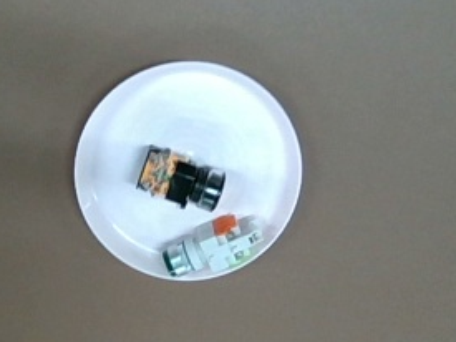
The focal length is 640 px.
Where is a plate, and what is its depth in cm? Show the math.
Location: (196, 108)
Edge pixels: (75, 171), (300, 171)
Size in pixels = 300 - 75 = 225 px
Real size ≈ 18.5 cm
Depth = focal length · real size / size in pixels = 640 · 18.5 / 225 = 52.6 cm
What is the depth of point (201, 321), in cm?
57.9
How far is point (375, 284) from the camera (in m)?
0.57
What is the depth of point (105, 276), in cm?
56.8
